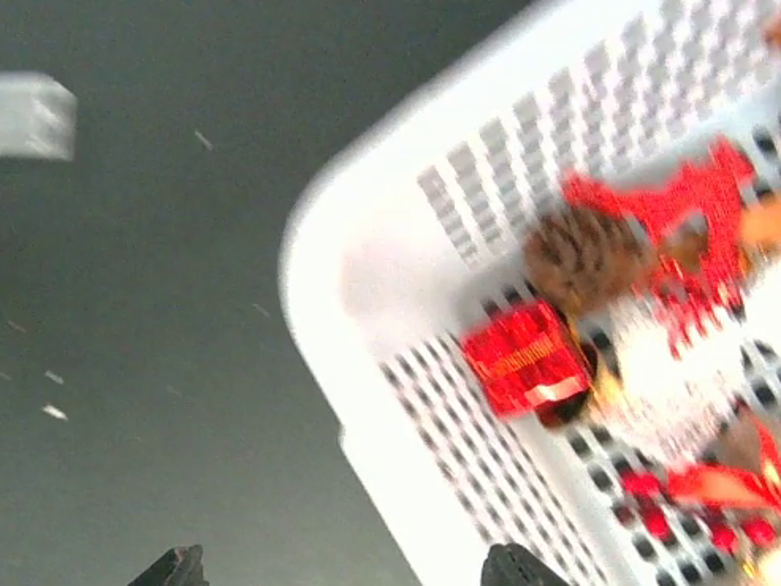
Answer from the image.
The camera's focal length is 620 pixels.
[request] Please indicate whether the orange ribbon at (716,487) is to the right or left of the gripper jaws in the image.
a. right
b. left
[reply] a.
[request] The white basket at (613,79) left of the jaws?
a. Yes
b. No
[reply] b.
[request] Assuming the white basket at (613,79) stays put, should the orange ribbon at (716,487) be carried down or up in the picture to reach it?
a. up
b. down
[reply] a.
